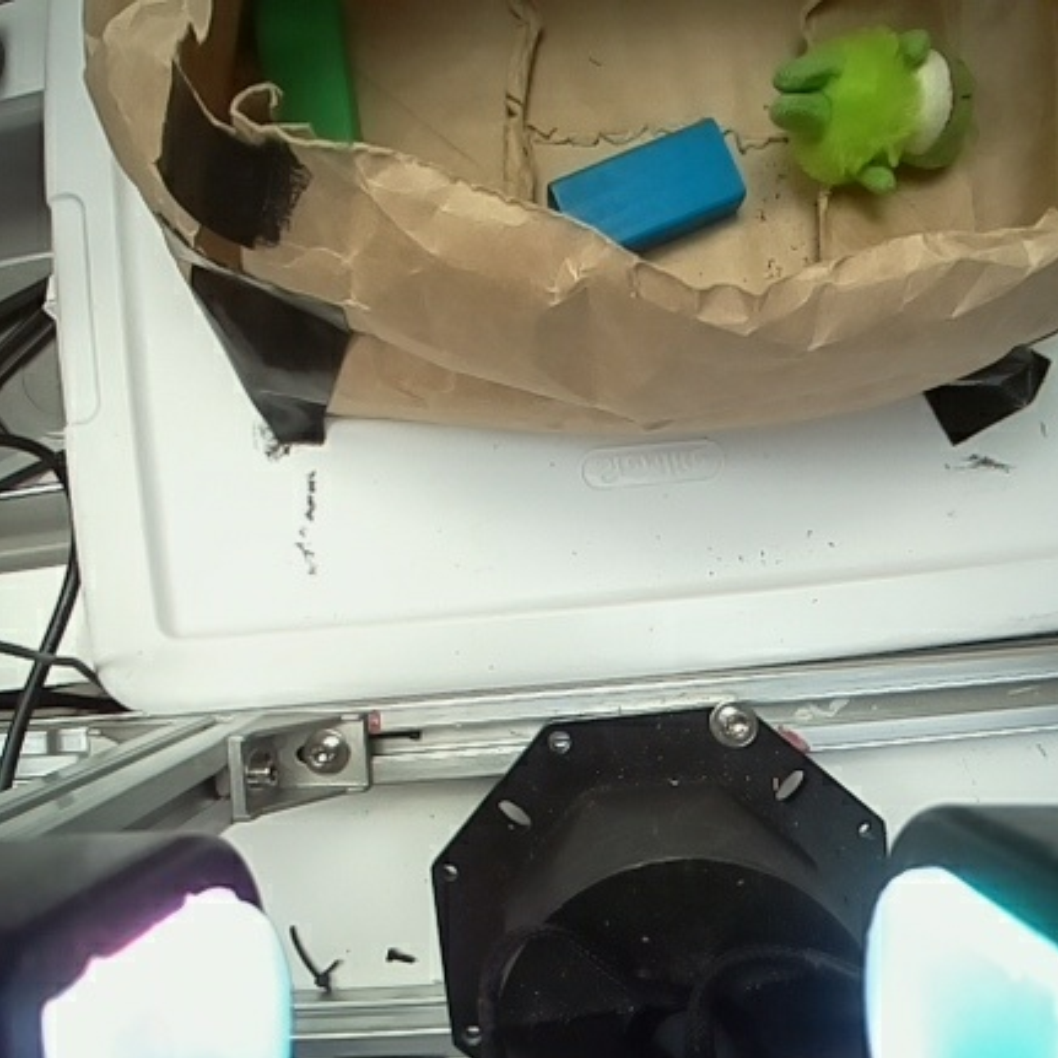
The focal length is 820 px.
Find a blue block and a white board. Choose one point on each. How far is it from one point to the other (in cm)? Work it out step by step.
Blue block: pixel (649, 185), depth ≈ 27.4 cm
White board: pixel (661, 543), depth ≈ 28.3 cm
Offset in the image plane ≈ 12.3 cm
Depth offset = 28.3 - 27.4 = 0.9 cm
Distance = sqrt(offset in the image plane^2 + depth offset^2) = sqrt(12.3^2 + 0.9^2) = 12.3 cm
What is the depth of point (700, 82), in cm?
28.3
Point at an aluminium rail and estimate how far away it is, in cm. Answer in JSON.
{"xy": [907, 713], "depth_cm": 27.6}
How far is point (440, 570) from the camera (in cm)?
28.6
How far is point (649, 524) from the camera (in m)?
0.284
